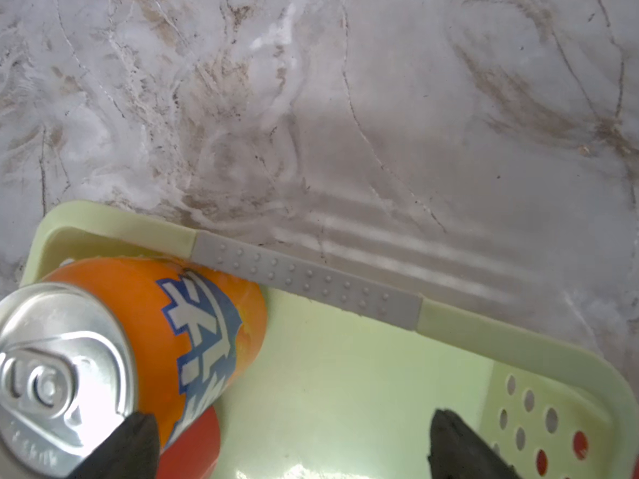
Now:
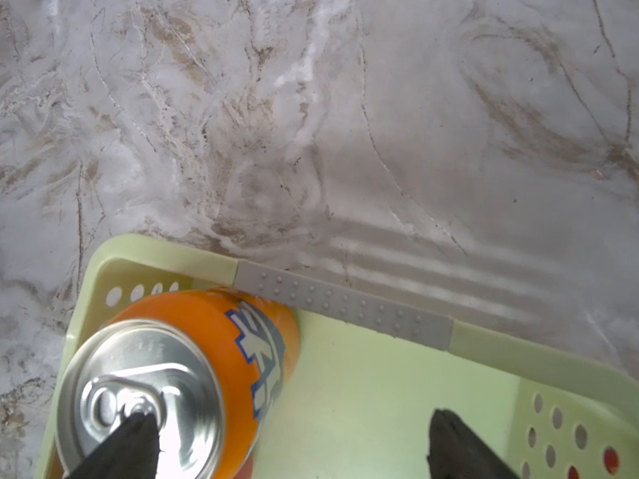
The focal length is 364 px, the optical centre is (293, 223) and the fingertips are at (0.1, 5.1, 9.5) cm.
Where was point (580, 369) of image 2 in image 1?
[556, 351]
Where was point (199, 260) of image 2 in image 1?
[152, 230]
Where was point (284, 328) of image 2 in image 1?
[247, 304]
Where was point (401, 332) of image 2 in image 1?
[367, 310]
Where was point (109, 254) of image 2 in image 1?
[58, 222]
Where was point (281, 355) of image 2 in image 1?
[232, 330]
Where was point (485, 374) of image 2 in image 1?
[457, 355]
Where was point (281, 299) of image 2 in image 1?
[242, 273]
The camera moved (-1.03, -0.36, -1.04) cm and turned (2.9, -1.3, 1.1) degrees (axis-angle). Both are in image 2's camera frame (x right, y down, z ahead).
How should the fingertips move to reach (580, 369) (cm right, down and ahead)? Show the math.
In image 1: (556, 351)
Lens distortion: small
Without the rotation = (556, 351) rotated by (-2.9, 1.3, -1.1) degrees = (577, 369)
Shift in x = 577 - 580 = -3 px, too small to triangulate
Depth ~ 11.4 cm
Right of the camera ~ 9.0 cm
Down from the camera ~ 4.3 cm
Offset = (right, down, depth) - fingertips = (9.0, 4.3, 11.4) - (0.1, 5.1, 9.5) = (8.9, -0.8, 1.9) cm
Is that point where the fingertips would close? no
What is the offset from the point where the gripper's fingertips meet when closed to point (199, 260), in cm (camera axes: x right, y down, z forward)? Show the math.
In image 1: (152, 230)
Lens distortion: small
Without the rotation = (152, 230) rotated by (-2.9, 1.3, -1.1) degrees = (161, 251)
Shift in x = 161 - 199 = -38 px
Pixels from centre = 161 - 293 = -132 px
Depth = (focal length * move right - pixels from centre * move ahead) / shift = (364 * (-1.03) - (-132) * (-1.04)) / (-38) = (-374.92 - 137.28) / (-38) = -512.2 / (-38) = 13.5 cm
Right of the camera = (x - centre x) * depth / focal length = (199 - 293) * 13.5 / 364 = -3.5 cm
Down from the camera = (y - centre y) * depth / focal length = (260 - 223) * 13.5 / 364 = 1.4 cm
Offset = (right, down, depth) - fingertips = (-3.5, 1.4, 13.5) - (0.1, 5.1, 9.5) = (-3.6, -3.7, 4.0) cm
Is that point where the fingertips would close? no
